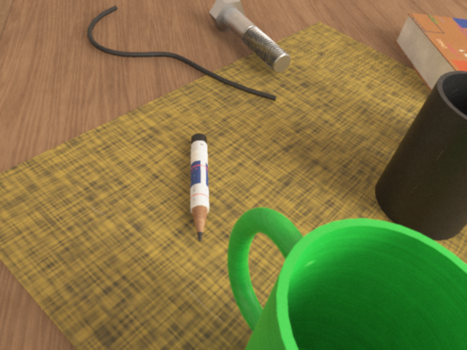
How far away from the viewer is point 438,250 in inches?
5.25

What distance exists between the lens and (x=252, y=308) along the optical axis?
19.2 centimetres

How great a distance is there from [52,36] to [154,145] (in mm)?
174

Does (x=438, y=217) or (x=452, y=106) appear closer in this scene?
(x=452, y=106)

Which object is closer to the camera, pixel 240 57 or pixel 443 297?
pixel 443 297

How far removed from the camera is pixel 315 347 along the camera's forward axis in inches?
8.10

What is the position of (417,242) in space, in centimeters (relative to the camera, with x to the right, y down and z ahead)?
(6.1, 2.2, 13.6)

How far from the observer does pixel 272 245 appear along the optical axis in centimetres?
25.6

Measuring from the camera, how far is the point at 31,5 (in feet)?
1.36

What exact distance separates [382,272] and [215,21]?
0.35 m

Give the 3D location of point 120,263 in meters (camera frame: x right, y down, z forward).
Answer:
(-0.064, 0.050, 0.231)

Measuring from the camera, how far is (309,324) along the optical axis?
19.0 cm

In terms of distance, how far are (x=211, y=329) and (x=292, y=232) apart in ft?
0.31

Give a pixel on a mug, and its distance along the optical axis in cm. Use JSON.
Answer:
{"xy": [350, 287], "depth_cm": 16.4}

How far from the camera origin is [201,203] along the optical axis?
0.26m

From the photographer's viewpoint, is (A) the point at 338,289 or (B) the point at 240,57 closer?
(A) the point at 338,289

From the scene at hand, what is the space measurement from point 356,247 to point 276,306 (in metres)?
0.05

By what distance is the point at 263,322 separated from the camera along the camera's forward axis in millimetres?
127
